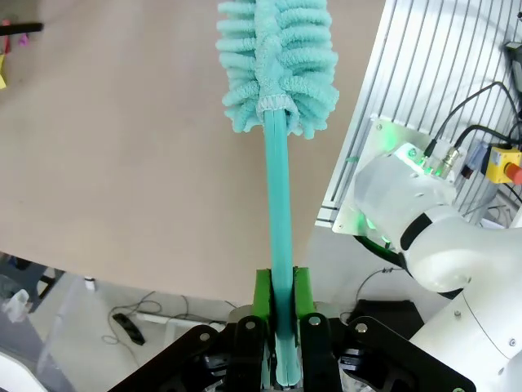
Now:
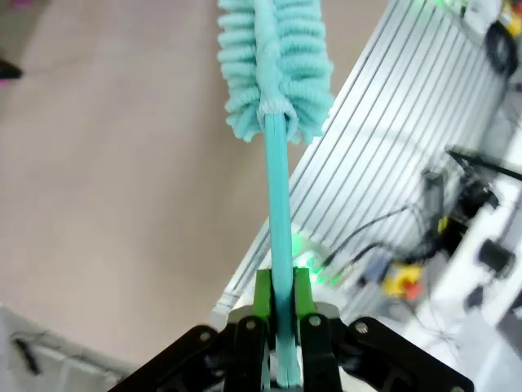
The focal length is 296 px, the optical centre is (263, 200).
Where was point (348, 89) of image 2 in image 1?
out of view
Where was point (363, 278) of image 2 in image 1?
[467, 166]
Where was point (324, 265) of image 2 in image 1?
[425, 155]
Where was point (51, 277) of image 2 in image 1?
[130, 226]
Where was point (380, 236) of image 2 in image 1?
[476, 117]
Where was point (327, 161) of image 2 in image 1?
[404, 39]
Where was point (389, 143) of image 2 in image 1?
[461, 18]
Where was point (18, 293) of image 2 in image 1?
[97, 256]
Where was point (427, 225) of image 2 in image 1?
[518, 104]
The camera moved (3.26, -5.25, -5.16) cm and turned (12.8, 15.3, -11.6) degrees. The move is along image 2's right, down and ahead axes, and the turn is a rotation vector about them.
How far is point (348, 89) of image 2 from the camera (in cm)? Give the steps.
Match in image 1: out of view, so can't triangulate
Depth by eye ≈ 52.2 cm
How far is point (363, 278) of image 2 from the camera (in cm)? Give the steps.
Match in image 1: (467, 166)
Lens distortion: too large to triangulate
Depth by eye ≈ 67.6 cm
